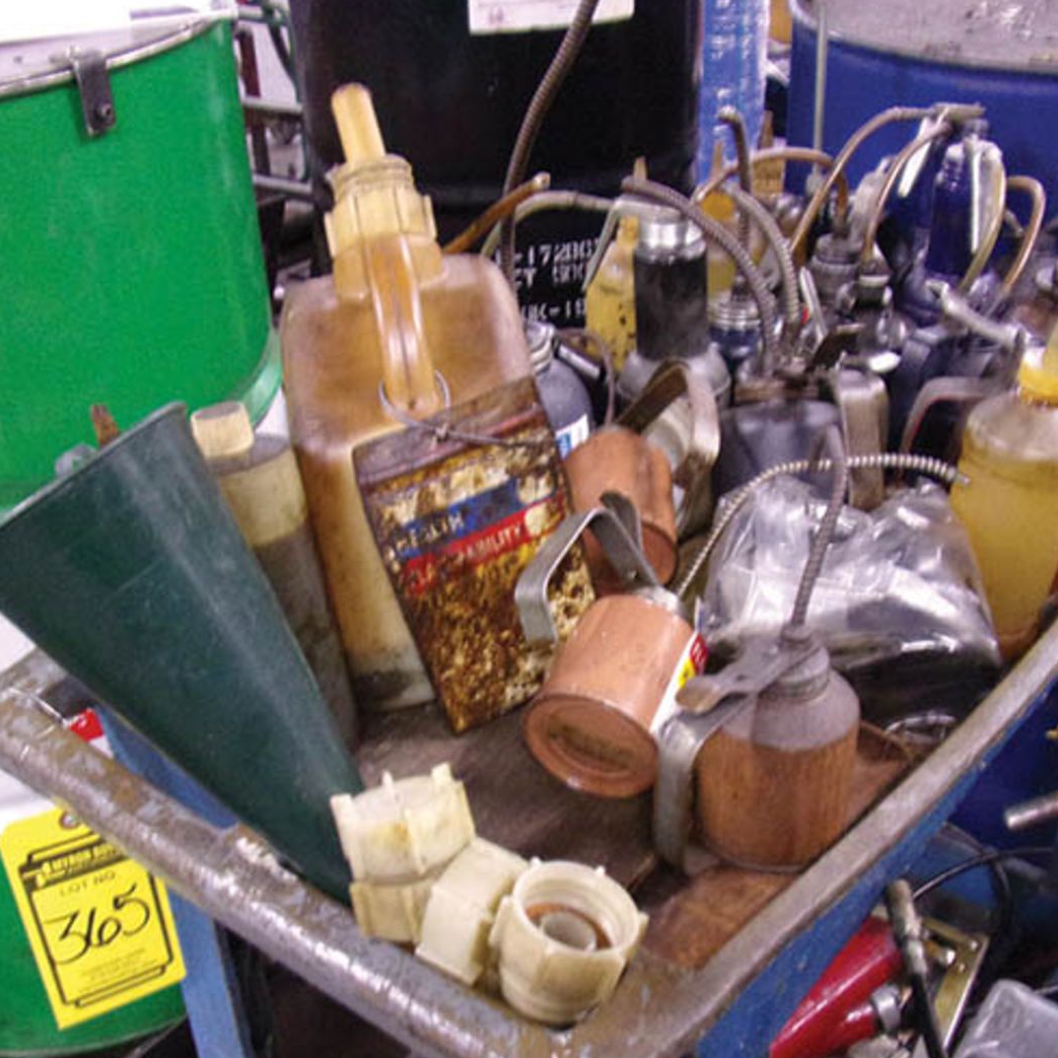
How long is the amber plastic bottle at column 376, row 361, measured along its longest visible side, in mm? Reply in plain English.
Somewhere around 384 millimeters.
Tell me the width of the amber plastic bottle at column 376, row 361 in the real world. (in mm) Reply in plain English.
It's about 150 millimeters across.
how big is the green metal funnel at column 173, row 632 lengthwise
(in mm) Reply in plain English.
Approximately 263 millimeters.
